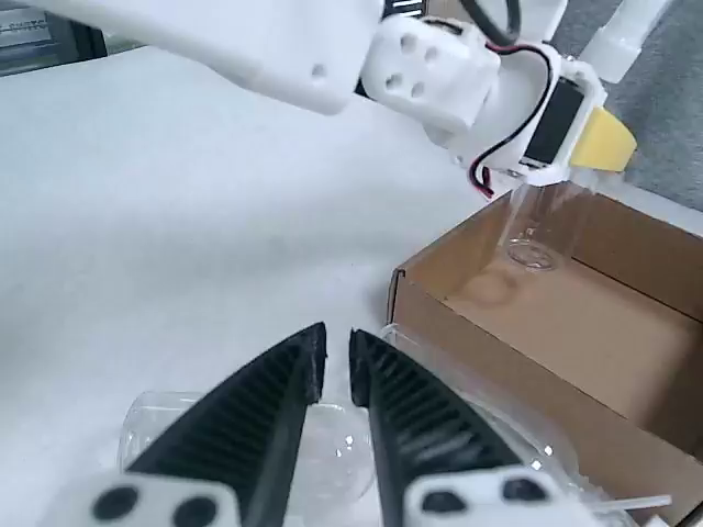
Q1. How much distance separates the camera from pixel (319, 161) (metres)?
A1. Approximately 0.416m.

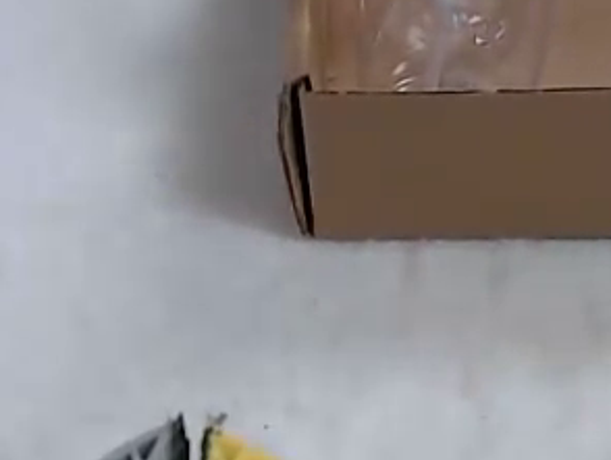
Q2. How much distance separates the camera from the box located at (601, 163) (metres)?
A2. Approximately 0.193m.

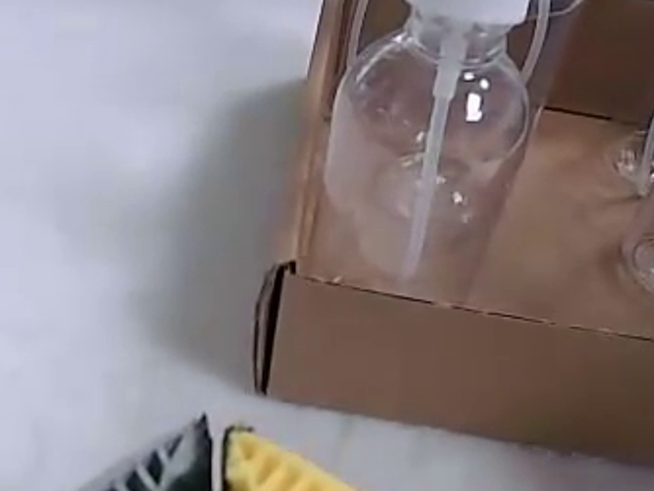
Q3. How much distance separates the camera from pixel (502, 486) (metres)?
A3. Approximately 0.221m.

